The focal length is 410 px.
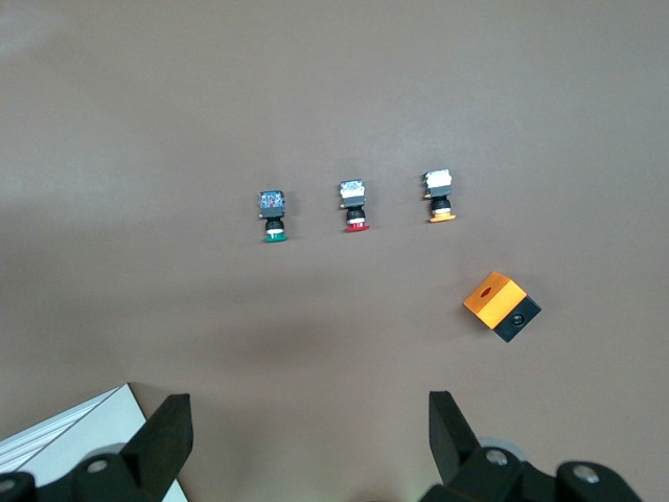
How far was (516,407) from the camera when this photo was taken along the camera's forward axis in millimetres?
677

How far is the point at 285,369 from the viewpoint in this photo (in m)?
0.68

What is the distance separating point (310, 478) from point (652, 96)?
82.6 centimetres

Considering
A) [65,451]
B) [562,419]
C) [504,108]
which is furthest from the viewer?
[562,419]

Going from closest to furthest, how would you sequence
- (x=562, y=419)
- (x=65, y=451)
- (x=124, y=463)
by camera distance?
(x=124, y=463)
(x=65, y=451)
(x=562, y=419)

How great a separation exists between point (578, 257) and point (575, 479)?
0.64m

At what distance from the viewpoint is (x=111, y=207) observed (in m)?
0.66

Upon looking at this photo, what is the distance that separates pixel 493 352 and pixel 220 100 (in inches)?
23.64

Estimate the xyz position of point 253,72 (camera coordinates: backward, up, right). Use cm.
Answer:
(-62.5, 27.9, -12.9)

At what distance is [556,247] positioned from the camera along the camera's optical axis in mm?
642

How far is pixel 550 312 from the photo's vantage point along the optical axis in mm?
655

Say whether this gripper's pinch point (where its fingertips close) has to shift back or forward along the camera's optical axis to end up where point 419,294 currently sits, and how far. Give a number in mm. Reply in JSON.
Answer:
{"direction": "forward", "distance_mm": 495}

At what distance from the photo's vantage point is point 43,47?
630 mm

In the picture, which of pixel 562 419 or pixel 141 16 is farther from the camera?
pixel 562 419

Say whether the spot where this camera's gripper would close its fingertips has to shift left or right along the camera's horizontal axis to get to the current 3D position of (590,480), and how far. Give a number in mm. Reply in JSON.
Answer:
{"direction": "right", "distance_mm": 69}

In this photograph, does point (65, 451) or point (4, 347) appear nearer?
point (65, 451)

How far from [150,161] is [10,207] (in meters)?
0.25

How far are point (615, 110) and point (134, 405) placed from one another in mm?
903

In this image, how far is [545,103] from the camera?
24.26 inches

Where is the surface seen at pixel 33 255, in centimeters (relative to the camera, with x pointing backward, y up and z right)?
(-66.9, -0.5, -50.6)

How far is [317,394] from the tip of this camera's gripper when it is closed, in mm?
551

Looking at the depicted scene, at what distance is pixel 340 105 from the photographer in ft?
2.06

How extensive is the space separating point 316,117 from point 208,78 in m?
0.18

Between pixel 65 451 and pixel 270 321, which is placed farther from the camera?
pixel 270 321

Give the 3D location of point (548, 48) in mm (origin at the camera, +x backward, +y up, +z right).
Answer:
(-606, 309, 320)

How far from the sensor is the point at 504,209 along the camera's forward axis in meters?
0.64

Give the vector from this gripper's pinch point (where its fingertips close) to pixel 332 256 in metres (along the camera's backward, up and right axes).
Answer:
(-0.492, 0.053, 0.004)
